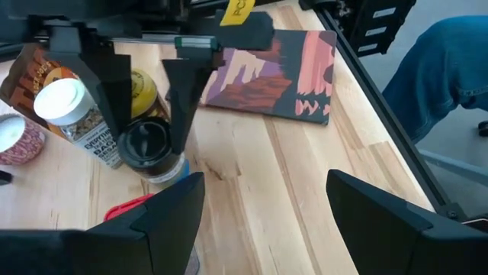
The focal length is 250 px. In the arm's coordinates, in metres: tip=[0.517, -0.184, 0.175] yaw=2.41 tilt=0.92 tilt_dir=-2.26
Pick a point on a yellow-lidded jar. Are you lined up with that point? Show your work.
Yellow-lidded jar: pixel (148, 107)
Going straight down, the gripper lands at: (266, 246)
Gap right in the picture ≈ -0.101 m
Gap up in the picture ≈ 0.100 m
Picture right, in the arm's axes = (cos(yaw), sin(yaw)) = (cos(2.41), sin(2.41)) = (-0.744, 0.668)
Picture up, in the arm's axes = (-sin(yaw), cos(yaw)) = (-0.668, -0.744)
Move = gap right * picture right + gap up * picture up = -0.101 * (-0.744, 0.668) + 0.100 * (-0.668, -0.744) = (0.008, -0.142) m
New position = tip + move = (0.517, -0.184) + (0.008, -0.142) = (0.525, -0.326) m
Length of the move = sqrt(0.008^2 + (-0.142)^2) = 0.142 m
Lined up (within 0.02 m)? 0.142 >= 0.02, so no
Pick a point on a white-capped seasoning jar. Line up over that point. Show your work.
White-capped seasoning jar: pixel (65, 105)
Going straight down, the gripper lands at: (266, 246)
Gap right in the picture ≈ -0.170 m
Gap up in the picture ≈ 0.096 m
Picture right, in the arm's axes = (cos(yaw), sin(yaw)) = (cos(2.41), sin(2.41)) = (-0.744, 0.668)
Picture up, in the arm's axes = (-sin(yaw), cos(yaw)) = (-0.668, -0.744)
Move = gap right * picture right + gap up * picture up = -0.170 * (-0.744, 0.668) + 0.096 * (-0.668, -0.744) = (0.062, -0.185) m
New position = tip + move = (0.517, -0.184) + (0.062, -0.185) = (0.579, -0.369) m
Length of the move = sqrt(0.062^2 + (-0.185)^2) = 0.195 m
Lined up to begin with (within 0.02 m)? 0.195 >= 0.02, so no
